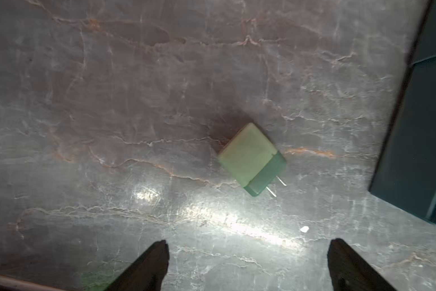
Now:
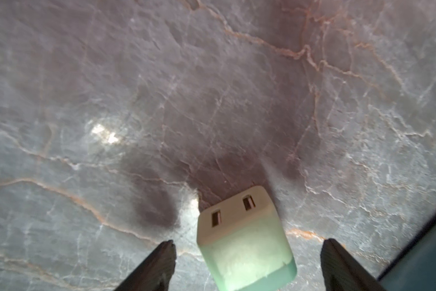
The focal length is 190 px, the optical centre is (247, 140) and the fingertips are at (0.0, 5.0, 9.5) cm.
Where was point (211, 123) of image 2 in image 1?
[211, 97]
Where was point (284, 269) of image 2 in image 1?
[274, 158]
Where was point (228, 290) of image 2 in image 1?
[245, 182]
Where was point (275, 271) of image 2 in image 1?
[269, 161]
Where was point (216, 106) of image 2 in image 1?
[211, 86]
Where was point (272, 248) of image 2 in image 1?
[261, 147]
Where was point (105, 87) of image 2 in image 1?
[154, 96]
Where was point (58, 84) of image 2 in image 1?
[133, 104]
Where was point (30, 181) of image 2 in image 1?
[131, 159]
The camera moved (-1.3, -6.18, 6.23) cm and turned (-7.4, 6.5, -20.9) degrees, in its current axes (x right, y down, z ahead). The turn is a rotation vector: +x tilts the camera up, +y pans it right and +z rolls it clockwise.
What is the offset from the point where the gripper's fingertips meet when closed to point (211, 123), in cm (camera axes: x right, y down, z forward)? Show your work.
In image 1: (211, 97)
Lens distortion: small
With the camera's turn undone = (211, 97) rotated by (7.4, -6.5, 20.9) degrees = (210, 54)
Parallax in y = 54 - 123 = -69 px
Pixels from centre = 54 - 140 = -86 px
Depth = (focal length × move down - pixels from centre × move ahead) / parallax = (190 × (-6.18) - (-86) × 6.23) / (-69) = (-1174.2 - (-535.78)) / (-69) = -638.42 / (-69) = 9.3 cm
Right of the camera = (x - centre x) × depth / focal length = (211 - 247) × 9.3 / 190 = -1.8 cm
Down from the camera = (y - centre y) × depth / focal length = (123 - 140) × 9.3 / 190 = -0.8 cm
Offset = (right, down, depth) - fingertips = (-1.8, -0.8, 9.3) - (0.0, 5.0, 9.5) = (-1.8, -5.8, -0.2) cm
Between the fingers? no
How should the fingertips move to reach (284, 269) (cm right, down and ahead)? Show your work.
In image 1: (274, 158)
Lens distortion: small
With the camera's turn undone = (274, 158) rotated by (7.4, -6.5, 20.9) degrees = (249, 138)
Parallax in y = 138 - 269 = -131 px
Pixels from centre = 138 - 140 = -2 px
Depth = (focal length × move down - pixels from centre × move ahead) / parallax = (190 × (-6.18) - (-2) × 6.23) / (-131) = (-1174.2 - (-12.46)) / (-131) = -1161.74 / (-131) = 8.9 cm
Right of the camera ≈ 1.7 cm
Down from the camera ≈ 5.6 cm
Offset = (right, down, depth) - fingertips = (1.7, 5.6, 8.9) - (0.0, 5.0, 9.5) = (1.7, 0.6, -0.6) cm
Between the fingers? yes
